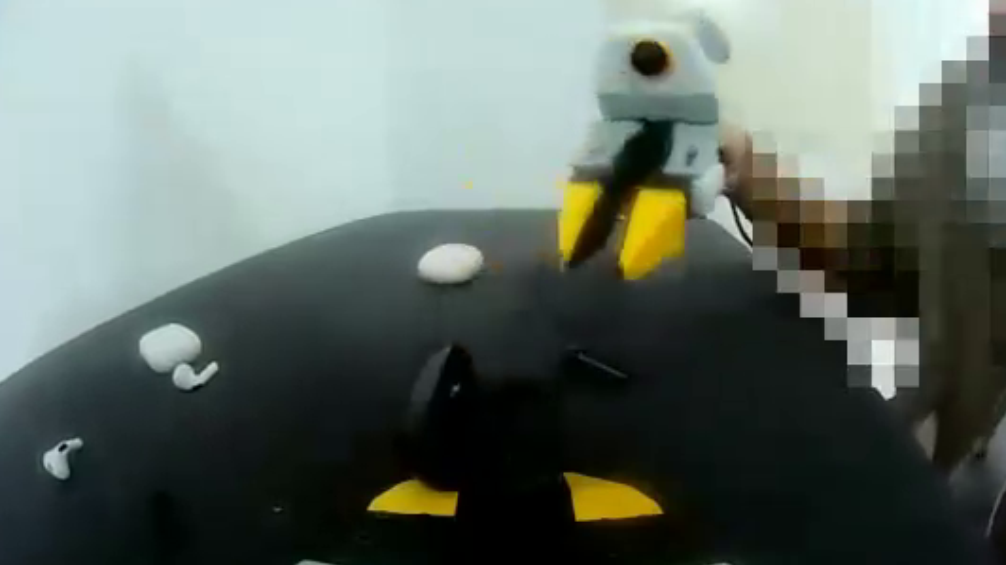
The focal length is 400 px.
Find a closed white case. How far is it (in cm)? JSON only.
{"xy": [450, 263], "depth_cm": 34.0}
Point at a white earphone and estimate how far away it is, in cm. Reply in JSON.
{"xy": [195, 376], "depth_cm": 17.6}
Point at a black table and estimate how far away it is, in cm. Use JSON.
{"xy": [806, 450], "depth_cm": 11.3}
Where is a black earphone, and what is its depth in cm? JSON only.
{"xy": [594, 367], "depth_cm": 19.2}
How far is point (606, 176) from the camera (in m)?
0.19
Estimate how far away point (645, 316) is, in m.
0.25
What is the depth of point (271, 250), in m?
0.55
